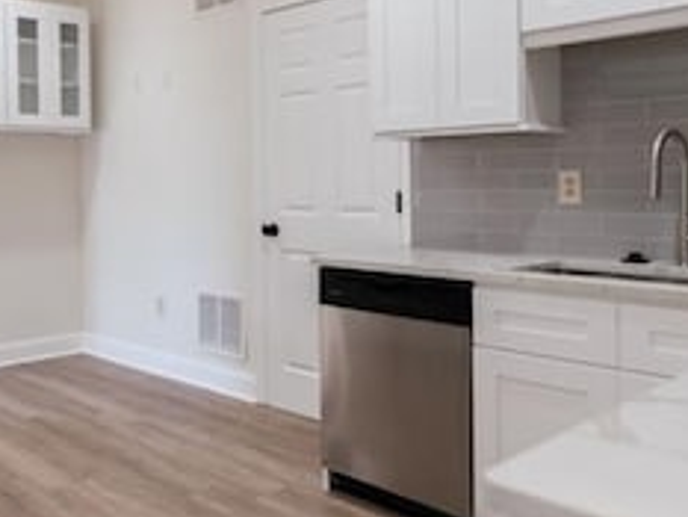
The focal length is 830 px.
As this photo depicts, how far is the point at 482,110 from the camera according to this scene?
9.85ft

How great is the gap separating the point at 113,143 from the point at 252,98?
4.52 feet

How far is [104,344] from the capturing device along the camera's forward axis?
5312 mm

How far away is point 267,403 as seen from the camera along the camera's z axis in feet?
14.2

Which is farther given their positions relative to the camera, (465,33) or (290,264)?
(290,264)

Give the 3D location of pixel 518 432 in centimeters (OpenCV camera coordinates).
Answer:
(49, 51, 273)

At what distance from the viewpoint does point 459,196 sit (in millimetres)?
3465

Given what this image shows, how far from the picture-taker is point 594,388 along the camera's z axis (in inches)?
101

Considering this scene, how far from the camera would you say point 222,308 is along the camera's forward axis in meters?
4.57

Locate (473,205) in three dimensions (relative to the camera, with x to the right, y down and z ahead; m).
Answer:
(0.47, -0.22, 3.43)

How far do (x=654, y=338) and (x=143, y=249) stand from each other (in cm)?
327

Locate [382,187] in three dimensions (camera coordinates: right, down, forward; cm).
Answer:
(14, -32, 375)

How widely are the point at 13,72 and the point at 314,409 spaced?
2.60 m

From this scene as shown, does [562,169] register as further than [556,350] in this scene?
Yes

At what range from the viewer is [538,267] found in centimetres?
292

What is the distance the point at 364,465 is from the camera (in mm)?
3077

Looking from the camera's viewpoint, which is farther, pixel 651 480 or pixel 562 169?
pixel 562 169

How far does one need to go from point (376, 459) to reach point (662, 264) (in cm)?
113

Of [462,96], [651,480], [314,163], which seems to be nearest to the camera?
[651,480]

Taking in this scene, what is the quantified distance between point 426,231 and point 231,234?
1328 millimetres

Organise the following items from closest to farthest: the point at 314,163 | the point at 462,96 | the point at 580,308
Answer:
the point at 580,308, the point at 462,96, the point at 314,163

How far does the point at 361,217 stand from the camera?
12.7 ft

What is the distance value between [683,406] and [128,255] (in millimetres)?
4357
